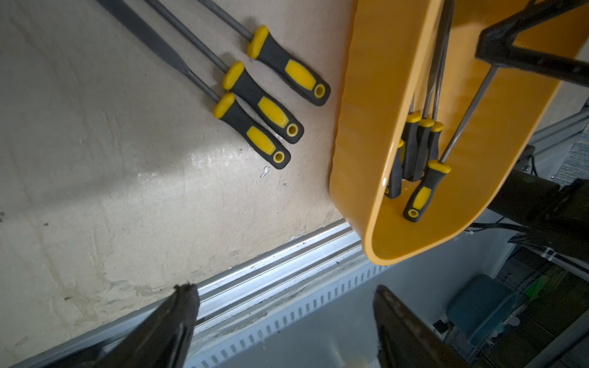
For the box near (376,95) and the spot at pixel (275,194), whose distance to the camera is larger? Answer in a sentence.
Of the box near (376,95) and the spot at pixel (275,194), the one sitting further away is the spot at pixel (275,194).
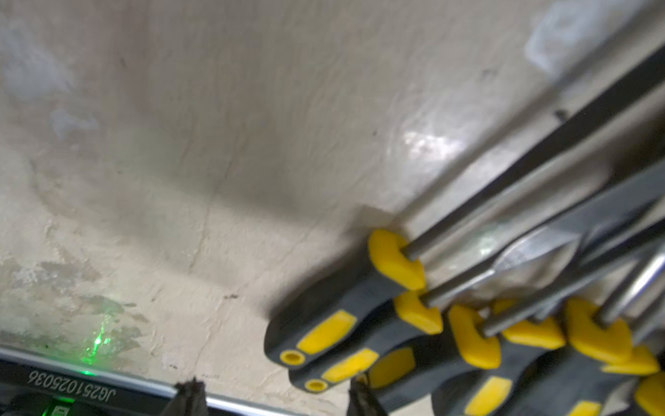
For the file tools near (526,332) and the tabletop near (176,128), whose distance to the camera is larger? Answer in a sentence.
Of the file tools near (526,332) and the tabletop near (176,128), the one sitting further away is the file tools.
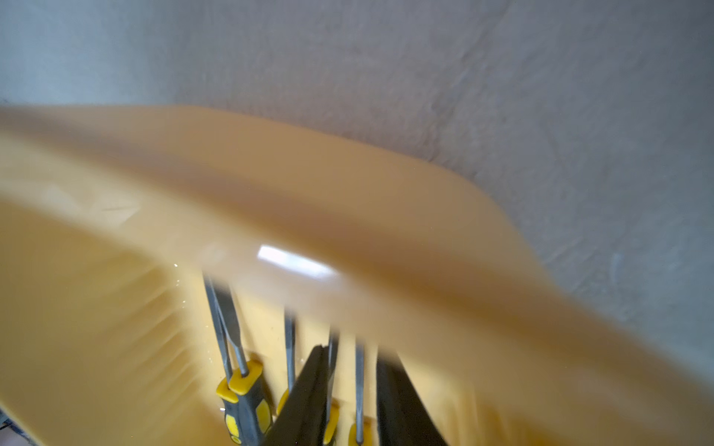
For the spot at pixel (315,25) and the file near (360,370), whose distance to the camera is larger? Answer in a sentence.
Of the spot at pixel (315,25) and the file near (360,370), the one sitting further away is the file near (360,370).
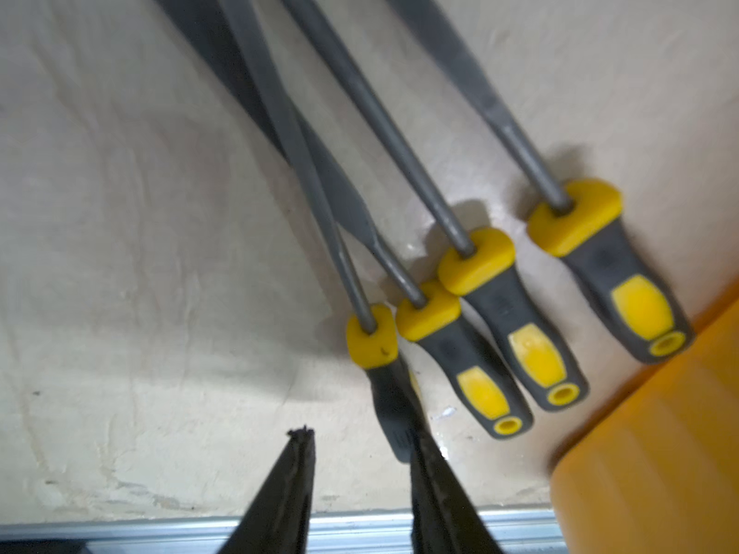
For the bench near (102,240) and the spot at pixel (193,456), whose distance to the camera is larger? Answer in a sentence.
Of the bench near (102,240) and the spot at pixel (193,456), the one sitting further away is the spot at pixel (193,456).
